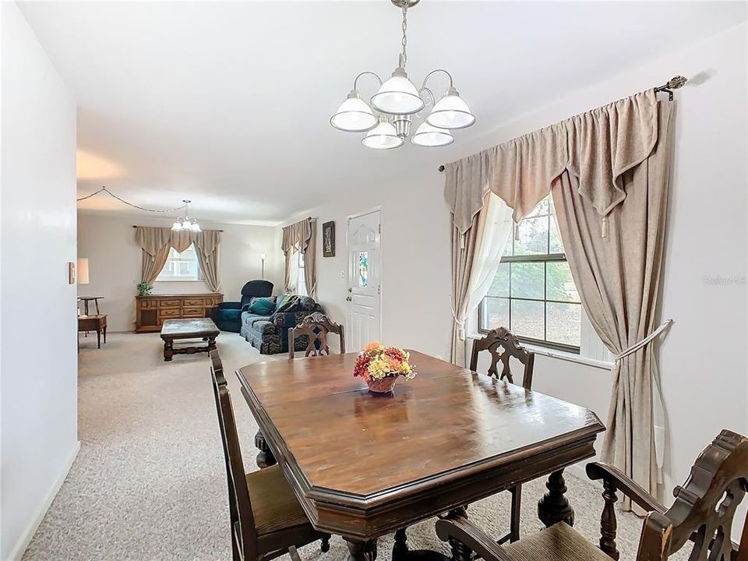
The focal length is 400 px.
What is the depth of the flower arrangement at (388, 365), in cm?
169.2
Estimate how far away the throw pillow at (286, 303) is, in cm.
661.3
